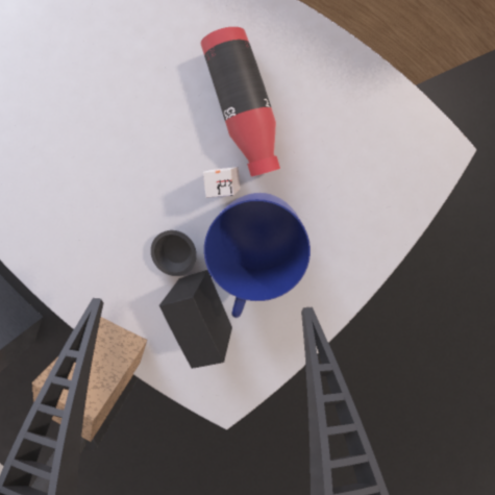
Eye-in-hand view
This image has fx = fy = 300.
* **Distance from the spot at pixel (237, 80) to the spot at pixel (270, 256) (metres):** 0.183
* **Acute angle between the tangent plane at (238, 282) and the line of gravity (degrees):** 1
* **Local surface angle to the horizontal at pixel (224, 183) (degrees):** 0
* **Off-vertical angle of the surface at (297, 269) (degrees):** 1
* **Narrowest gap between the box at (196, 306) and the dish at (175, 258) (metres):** 0.007
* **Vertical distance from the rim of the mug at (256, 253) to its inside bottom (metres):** 0.069
